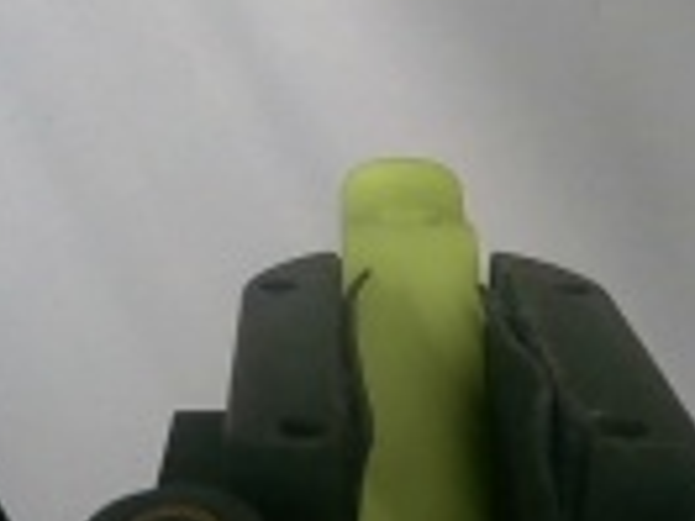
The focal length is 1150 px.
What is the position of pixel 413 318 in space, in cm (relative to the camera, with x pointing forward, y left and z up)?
(9.7, -0.6, -0.5)

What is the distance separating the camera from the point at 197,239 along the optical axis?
275mm

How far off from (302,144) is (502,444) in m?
0.191

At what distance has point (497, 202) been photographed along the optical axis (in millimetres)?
269

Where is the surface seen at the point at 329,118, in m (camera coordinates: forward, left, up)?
(0.273, 0.004, 0.033)

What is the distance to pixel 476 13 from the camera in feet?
0.888

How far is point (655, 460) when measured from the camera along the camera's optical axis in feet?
0.241

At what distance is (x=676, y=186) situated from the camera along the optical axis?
26.5 cm

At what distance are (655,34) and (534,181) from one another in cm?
4.3

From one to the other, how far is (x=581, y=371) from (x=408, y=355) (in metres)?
0.017

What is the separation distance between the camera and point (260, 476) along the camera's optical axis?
0.243 feet

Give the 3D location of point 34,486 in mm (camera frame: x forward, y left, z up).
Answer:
(276, 77, -56)

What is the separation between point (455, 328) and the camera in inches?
3.82

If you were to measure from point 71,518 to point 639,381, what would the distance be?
0.219 metres

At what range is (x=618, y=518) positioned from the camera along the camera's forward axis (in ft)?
0.242

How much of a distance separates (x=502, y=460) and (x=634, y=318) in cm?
18.3

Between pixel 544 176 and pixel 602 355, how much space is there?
18.5 centimetres

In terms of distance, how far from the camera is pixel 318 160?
0.896 feet
